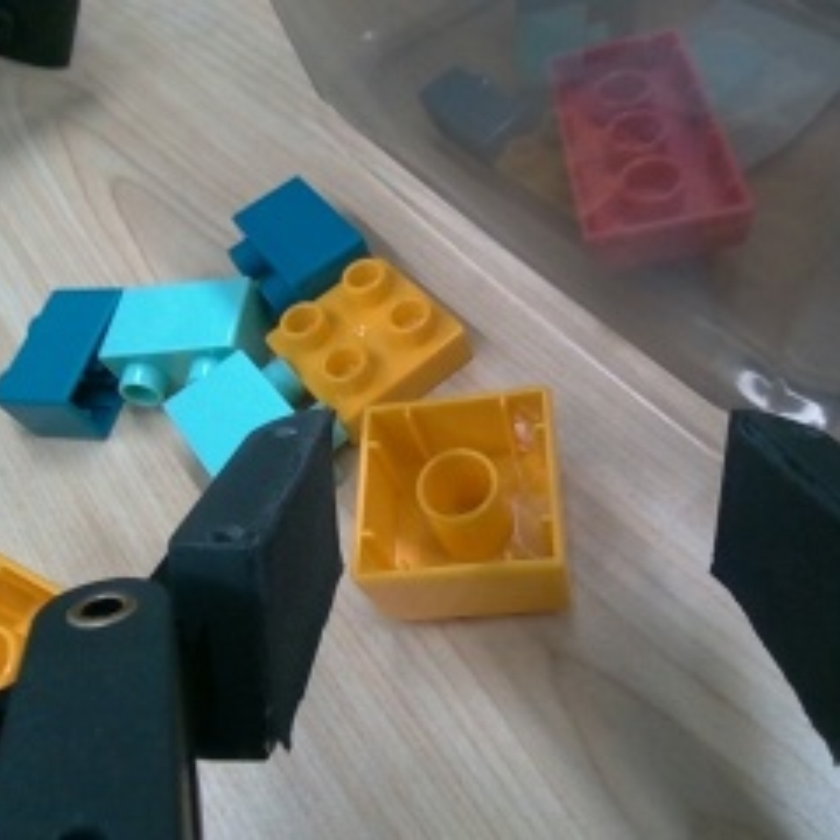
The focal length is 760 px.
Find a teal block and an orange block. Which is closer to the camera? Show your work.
Teal block: at (229, 400), depth ≈ 14.7 cm
Orange block: at (460, 533), depth ≈ 11.7 cm
Depths: 11.7 < 14.7
Answer: orange block
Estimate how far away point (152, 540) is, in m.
0.15
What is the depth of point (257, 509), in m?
0.07
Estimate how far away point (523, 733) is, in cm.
11.8
